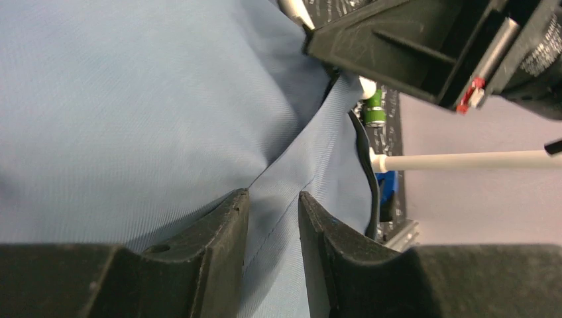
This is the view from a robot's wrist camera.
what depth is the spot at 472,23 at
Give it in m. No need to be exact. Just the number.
0.15
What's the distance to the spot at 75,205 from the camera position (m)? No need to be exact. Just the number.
0.09
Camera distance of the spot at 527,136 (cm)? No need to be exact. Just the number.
60
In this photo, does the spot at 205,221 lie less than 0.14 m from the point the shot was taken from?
Yes
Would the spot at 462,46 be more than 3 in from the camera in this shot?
Yes
